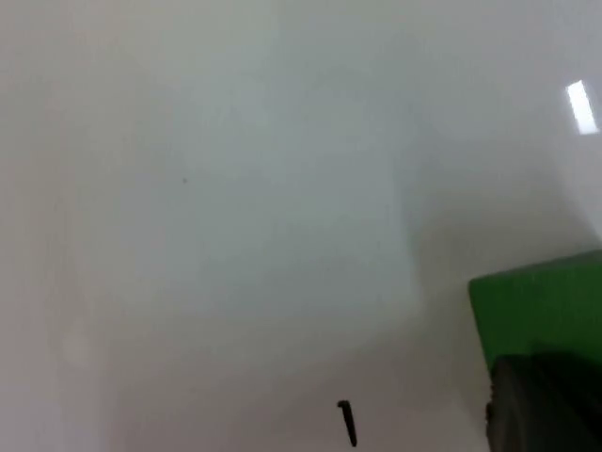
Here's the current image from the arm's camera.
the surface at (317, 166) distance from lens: 14.5 centimetres.
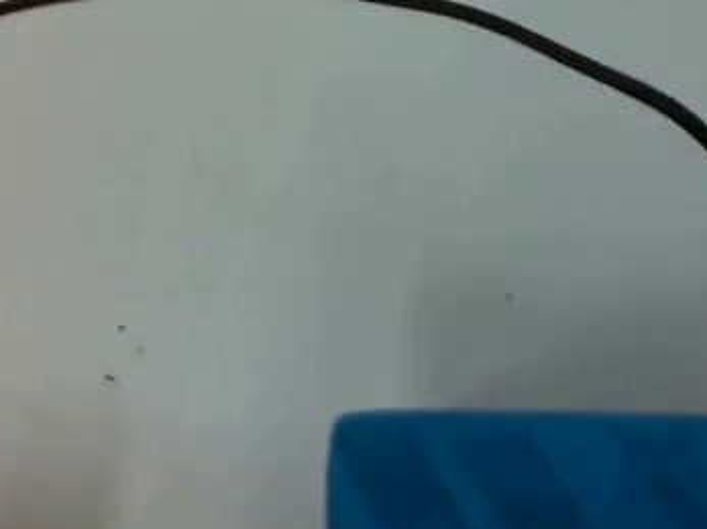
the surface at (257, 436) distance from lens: 17.3 centimetres.
